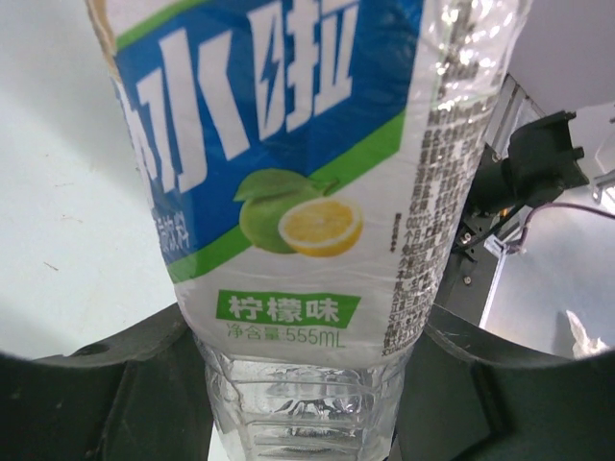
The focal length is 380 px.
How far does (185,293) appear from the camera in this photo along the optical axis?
0.254 ft

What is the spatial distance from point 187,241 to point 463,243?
47.0 centimetres

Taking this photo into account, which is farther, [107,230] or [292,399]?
[107,230]

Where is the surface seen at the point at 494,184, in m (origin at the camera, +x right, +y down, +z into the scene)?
(0.236, -0.062, 0.479)

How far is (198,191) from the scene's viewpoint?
6.2 centimetres

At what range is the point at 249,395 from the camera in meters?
0.094

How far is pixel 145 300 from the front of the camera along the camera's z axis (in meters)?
0.302

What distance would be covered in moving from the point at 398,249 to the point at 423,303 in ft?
0.060

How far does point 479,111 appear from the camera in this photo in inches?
2.27

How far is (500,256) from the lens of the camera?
51.9 centimetres

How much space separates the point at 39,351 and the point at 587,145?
51.8 cm

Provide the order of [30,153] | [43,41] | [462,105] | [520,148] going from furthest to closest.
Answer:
1. [520,148]
2. [43,41]
3. [30,153]
4. [462,105]

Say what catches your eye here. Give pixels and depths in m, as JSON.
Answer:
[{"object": "blue-white label", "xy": [288, 193], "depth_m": 0.061}]

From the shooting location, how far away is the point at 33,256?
10.84 inches

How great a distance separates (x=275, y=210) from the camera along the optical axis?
6.3 cm

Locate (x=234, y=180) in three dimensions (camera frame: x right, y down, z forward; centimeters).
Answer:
(-1.2, -0.9, 6.0)

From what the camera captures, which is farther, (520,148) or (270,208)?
(520,148)
